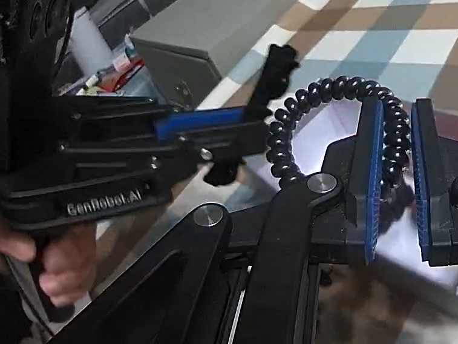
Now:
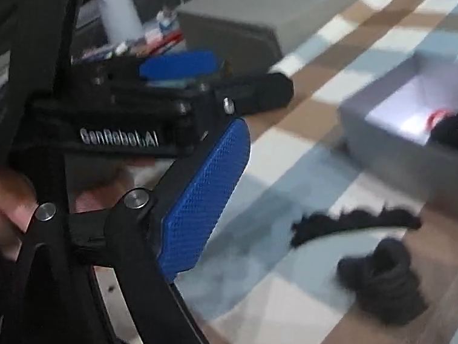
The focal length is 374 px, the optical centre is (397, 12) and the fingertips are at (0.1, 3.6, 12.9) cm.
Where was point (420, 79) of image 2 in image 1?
[333, 106]
